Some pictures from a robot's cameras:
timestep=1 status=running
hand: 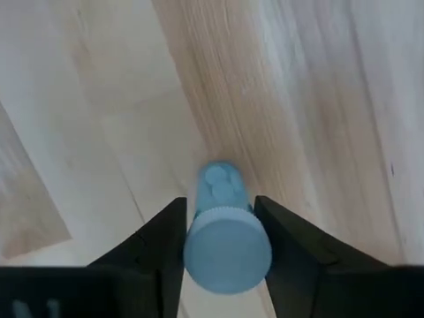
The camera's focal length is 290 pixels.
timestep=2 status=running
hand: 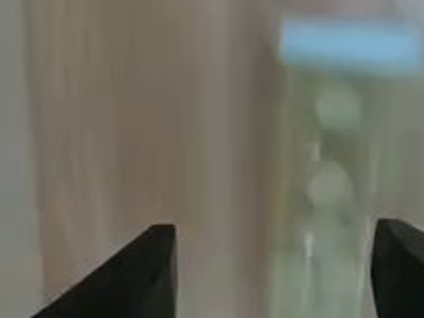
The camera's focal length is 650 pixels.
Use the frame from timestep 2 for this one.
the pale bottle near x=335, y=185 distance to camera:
139 millimetres
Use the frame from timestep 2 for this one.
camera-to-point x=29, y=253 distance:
145 millimetres
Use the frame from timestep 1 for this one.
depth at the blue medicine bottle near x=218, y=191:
107 millimetres
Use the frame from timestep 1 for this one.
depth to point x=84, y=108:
132 millimetres
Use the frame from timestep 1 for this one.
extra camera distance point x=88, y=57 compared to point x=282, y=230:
48 millimetres
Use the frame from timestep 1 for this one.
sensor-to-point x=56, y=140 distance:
136 millimetres
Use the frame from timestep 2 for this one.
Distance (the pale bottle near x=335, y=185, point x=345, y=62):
26 millimetres
